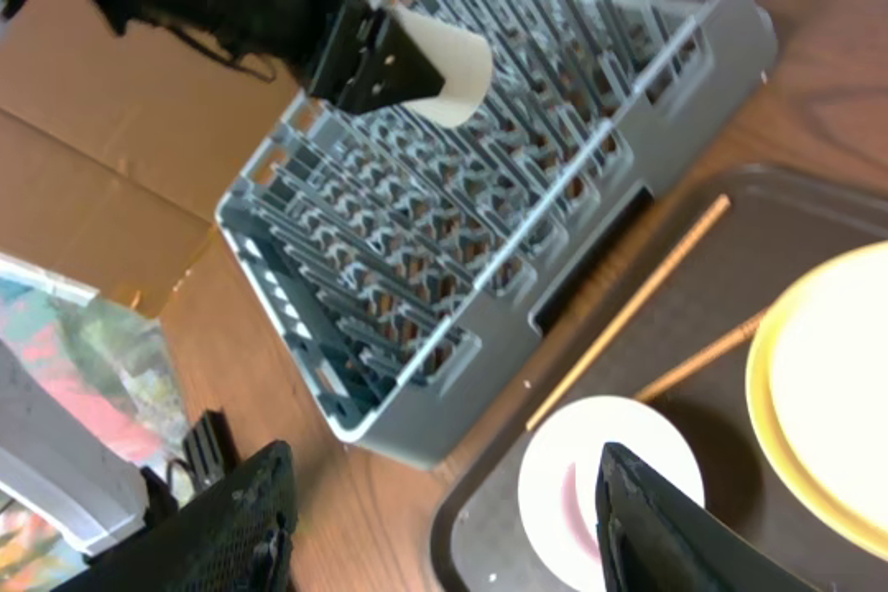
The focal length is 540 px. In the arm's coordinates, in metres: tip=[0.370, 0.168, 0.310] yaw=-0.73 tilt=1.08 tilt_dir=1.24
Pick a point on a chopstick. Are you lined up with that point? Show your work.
Chopstick: at (719, 206)
Going straight down, the gripper lands at: (755, 565)
Offset right in the image ≈ 0.041 m, ignoring height (the point only appears left of the landing spot because of the viewpoint)
Offset up in the image ≈ 0.248 m
Image right, in the arm's axes = (cos(yaw), sin(yaw)) = (cos(-0.73), sin(-0.73)) = (0.745, -0.667)
Image up, in the arm's axes = (-sin(yaw), cos(yaw)) = (0.667, 0.745)
Move = offset right × image right + offset up × image up = 0.041 × (0.745, -0.667) + 0.248 × (0.667, 0.745) = (0.196, 0.157) m
Target = tip + move = (0.370, 0.168) + (0.196, 0.157) = (0.566, 0.325) m
Distance to move = √(0.196² + 0.157²) = 0.251 m
Lined up (within 0.02 m)? 0.251 ≥ 0.02, so no
